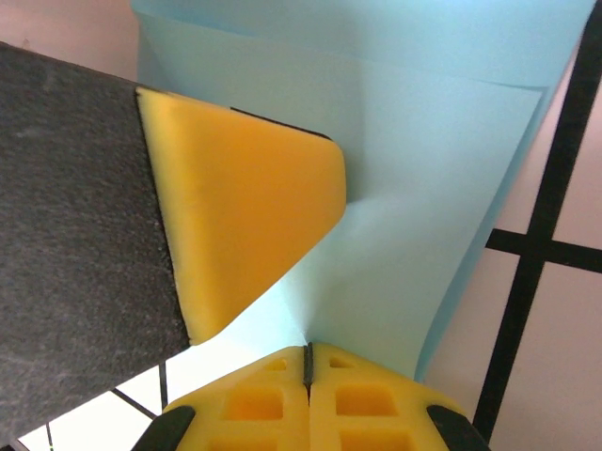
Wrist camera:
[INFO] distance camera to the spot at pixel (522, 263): 3 in
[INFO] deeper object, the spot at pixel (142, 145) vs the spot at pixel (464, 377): the spot at pixel (464, 377)
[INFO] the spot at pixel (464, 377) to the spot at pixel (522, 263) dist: 1 in
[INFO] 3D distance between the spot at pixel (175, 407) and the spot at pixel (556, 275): 3 in
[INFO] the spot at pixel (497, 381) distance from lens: 3 in
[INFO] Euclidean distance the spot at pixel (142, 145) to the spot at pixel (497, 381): 3 in
